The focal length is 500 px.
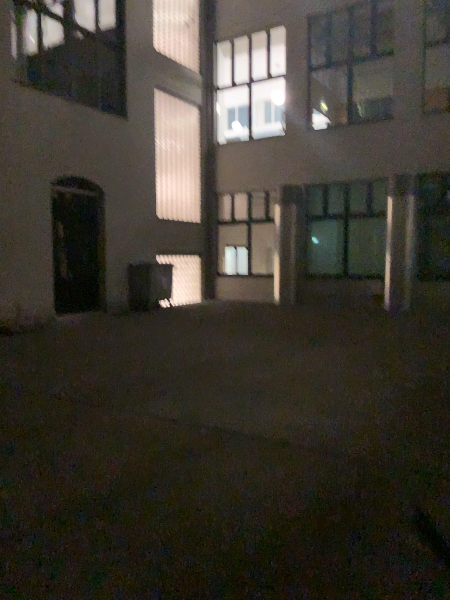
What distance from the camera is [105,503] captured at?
285cm

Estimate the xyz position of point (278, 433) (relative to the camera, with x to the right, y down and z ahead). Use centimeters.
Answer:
(41, 104, 370)

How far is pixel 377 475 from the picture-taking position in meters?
3.08

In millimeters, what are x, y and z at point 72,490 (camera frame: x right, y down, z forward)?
(-905, 1174, 2982)

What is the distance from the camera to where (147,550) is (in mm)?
2402

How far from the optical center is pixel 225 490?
2.96 meters

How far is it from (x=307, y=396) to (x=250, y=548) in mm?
1972

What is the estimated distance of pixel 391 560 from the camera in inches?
91.1

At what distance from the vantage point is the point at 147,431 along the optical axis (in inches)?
150

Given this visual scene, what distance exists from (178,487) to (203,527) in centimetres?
45

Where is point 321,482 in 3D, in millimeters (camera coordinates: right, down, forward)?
(589, 1149, 3027)

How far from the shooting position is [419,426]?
3764mm

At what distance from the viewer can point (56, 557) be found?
2.35m

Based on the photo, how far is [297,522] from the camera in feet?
8.61
